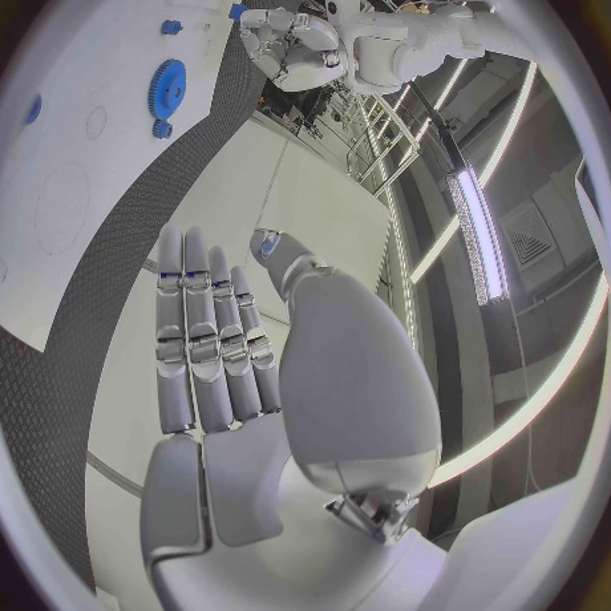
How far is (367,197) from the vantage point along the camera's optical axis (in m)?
1.159

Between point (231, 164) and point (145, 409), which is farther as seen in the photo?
point (231, 164)

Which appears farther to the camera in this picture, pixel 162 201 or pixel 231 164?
pixel 231 164

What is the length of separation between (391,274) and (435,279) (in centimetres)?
62.2

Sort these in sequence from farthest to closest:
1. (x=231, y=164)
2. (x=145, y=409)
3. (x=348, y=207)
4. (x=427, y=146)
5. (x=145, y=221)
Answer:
(x=427, y=146) → (x=348, y=207) → (x=231, y=164) → (x=145, y=409) → (x=145, y=221)

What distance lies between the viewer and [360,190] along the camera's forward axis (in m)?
1.140

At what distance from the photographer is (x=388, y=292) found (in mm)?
2165

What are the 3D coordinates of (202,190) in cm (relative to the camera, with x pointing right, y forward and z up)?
(-55.8, 80.0, 50.7)

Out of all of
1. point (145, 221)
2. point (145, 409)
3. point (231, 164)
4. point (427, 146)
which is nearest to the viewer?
point (145, 221)

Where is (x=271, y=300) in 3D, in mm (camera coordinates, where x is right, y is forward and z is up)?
(-182, 952, 19)

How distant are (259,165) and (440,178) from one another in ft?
7.875

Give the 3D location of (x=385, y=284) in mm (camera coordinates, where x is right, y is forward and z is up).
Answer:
(1038, 2178, 210)

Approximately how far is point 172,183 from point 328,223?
93.5cm

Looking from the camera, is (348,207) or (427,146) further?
(427,146)

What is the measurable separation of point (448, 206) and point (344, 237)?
183.0 centimetres

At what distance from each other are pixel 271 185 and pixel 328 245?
1.448 ft

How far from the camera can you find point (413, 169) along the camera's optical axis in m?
2.165

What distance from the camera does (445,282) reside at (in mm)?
1882

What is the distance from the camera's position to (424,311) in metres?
2.004

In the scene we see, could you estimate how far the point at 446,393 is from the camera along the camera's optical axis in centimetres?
171.1

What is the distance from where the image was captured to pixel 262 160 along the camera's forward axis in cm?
91.5

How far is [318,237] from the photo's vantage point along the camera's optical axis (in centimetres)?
102.6

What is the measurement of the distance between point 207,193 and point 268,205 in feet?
1.146
